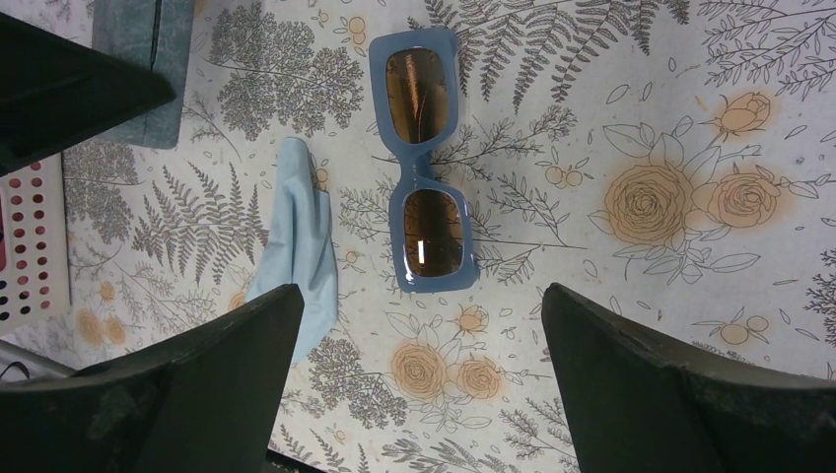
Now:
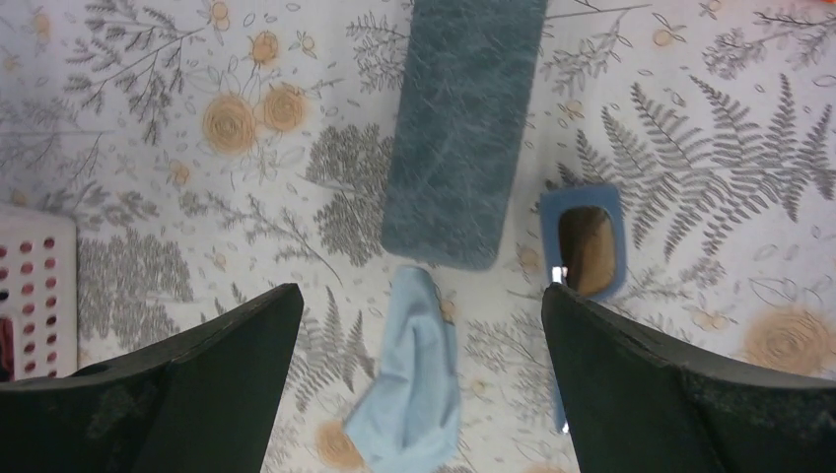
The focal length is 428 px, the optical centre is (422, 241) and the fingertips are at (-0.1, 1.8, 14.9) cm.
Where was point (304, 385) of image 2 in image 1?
[218, 259]
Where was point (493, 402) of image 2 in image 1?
[365, 273]
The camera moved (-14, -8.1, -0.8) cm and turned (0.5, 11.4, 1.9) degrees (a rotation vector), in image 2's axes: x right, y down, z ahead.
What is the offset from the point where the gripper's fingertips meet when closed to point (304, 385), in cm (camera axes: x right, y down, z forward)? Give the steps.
Match in image 1: (218, 259)
Lens distortion: small
Corrected for the turn = (218, 259) rotated by (-0.5, -11.4, -1.9) degrees = (102, 274)
Shift in x = 102 − 304 = -202 px
Pixels from centre = 102 − 422 = -320 px
Depth = (focal length × move right − pixels from centre × move ahead) / shift = (428 × (-14) − (-320) × (-0.8)) / (-202) = (-5992 − 256) / (-202) = -6248 / (-202) = 30.9 cm
Right of the camera = (x − centre x) × depth / focal length = (304 − 422) × 30.9 / 428 = -8.5 cm
Down from the camera = (y − centre y) × depth / focal length = (385 − 241) × 30.9 / 428 = 10.4 cm
From the fingertips = (right, down, depth) − fingertips = (-8.5, 10.4, 30.9) − (-0.1, 1.8, 14.9) = (-8.4, 8.6, 16.0) cm
Would the fingertips close on that exact spot? no
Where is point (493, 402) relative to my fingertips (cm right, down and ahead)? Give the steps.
Match in image 1: (365, 273)
Lens distortion: small
Corrected for the turn = (365, 273) rotated by (-0.5, -11.4, -1.9) degrees = (276, 282)
Shift in x = 276 − 493 = -217 px
Pixels from centre = 276 − 422 = -146 px
Depth = (focal length × move right − pixels from centre × move ahead) / shift = (428 × (-14) − (-146) × (-0.8)) / (-217) = (-5992 − 116.8) / (-217) = -6108.8 / (-217) = 28.2 cm
Right of the camera = (x − centre x) × depth / focal length = (493 − 422) × 28.2 / 428 = 4.7 cm
Down from the camera = (y − centre y) × depth / focal length = (402 − 241) × 28.2 / 428 = 10.6 cm
From the fingertips = (right, down, depth) − fingertips = (4.7, 10.6, 28.2) − (-0.1, 1.8, 14.9) = (4.8, 8.8, 13.3) cm
Would the fingertips close on that exact spot? no
